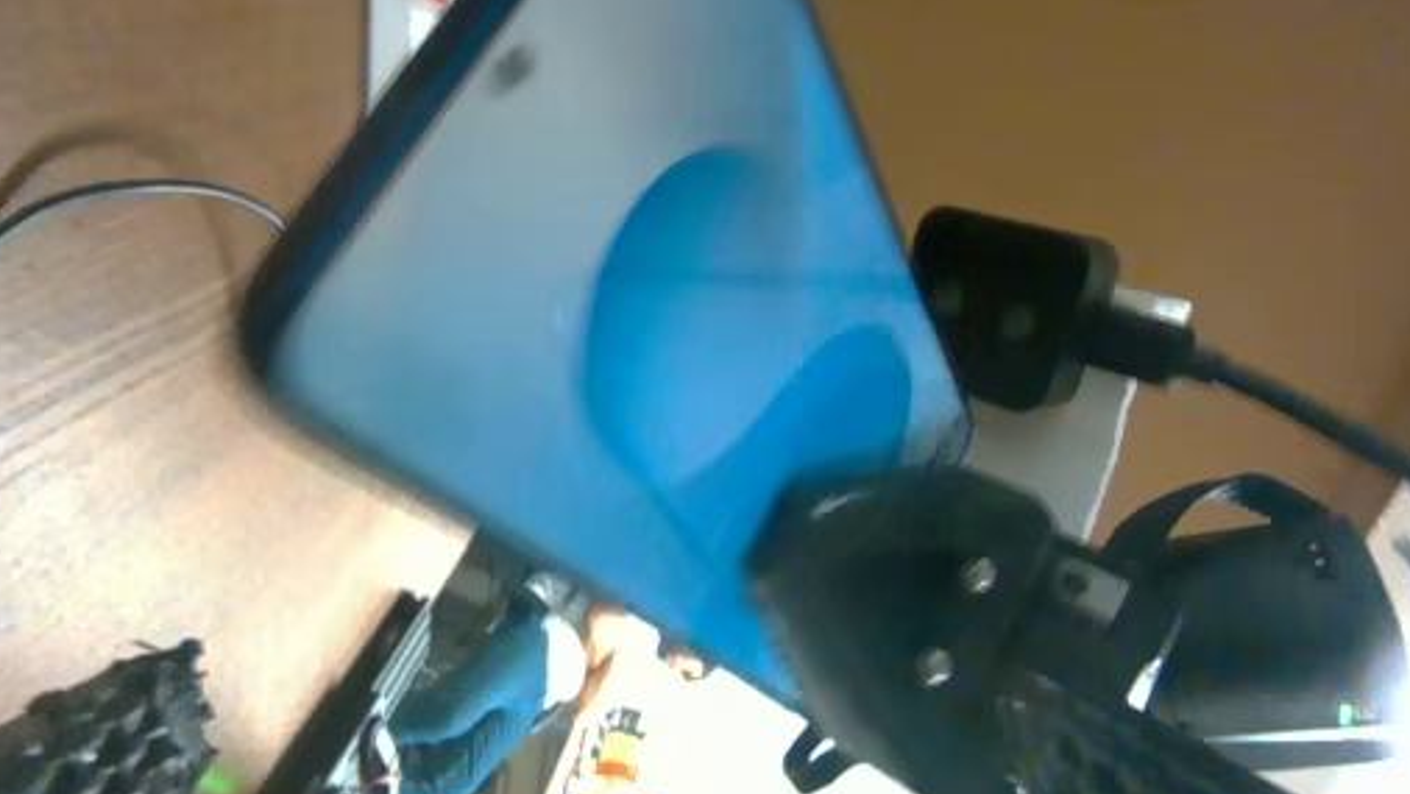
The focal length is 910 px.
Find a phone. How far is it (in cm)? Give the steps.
Position in the image: (583, 318)
Edges: (496, 536), (821, 39)
Apparent size = √((821 − 496)² + (536 − 39)²) = 594 px
True size ≈ 7.3 cm
Depth = focal length × true size ÷ apparent size = 910 × 7.3 ÷ 594 = 11.2 cm
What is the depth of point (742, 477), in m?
0.136
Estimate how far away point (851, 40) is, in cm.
75.0
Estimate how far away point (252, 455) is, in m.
0.438
